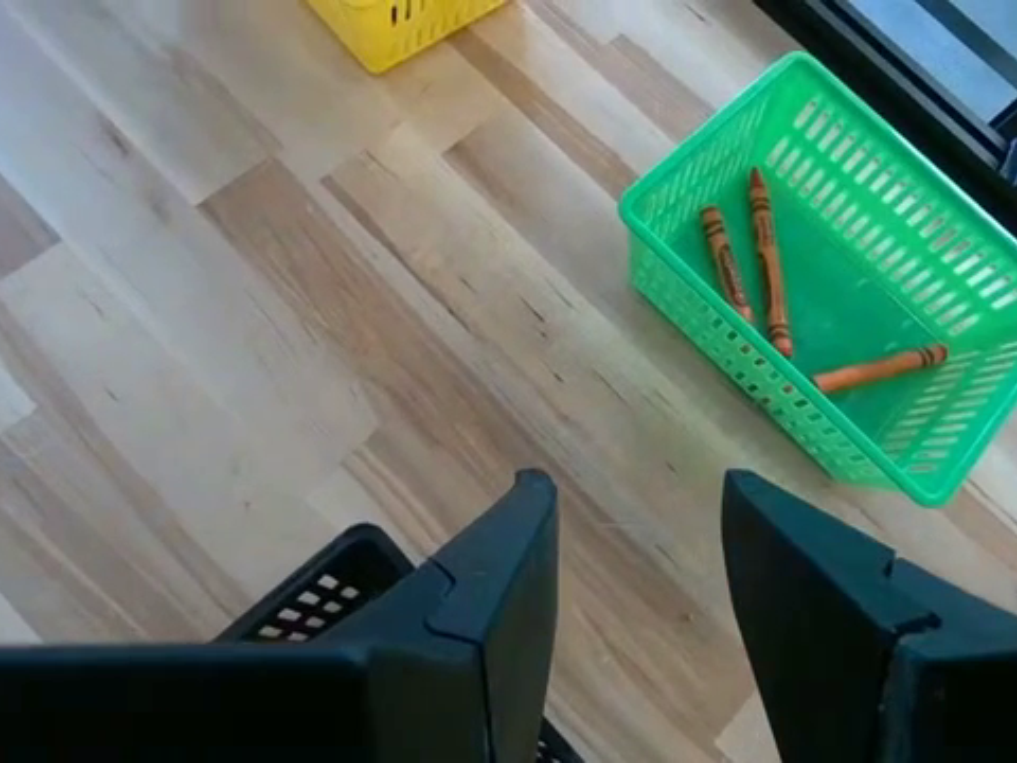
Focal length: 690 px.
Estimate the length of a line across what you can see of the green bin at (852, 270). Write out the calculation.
Real span ≈ 15.2 cm
Edges: (684, 142), (1001, 427)
Span in the image = √((1001 - 684)² + (427 - 142)²) = 426 px
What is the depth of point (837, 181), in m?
0.30
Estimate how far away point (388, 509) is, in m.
0.25
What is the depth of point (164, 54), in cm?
29.0
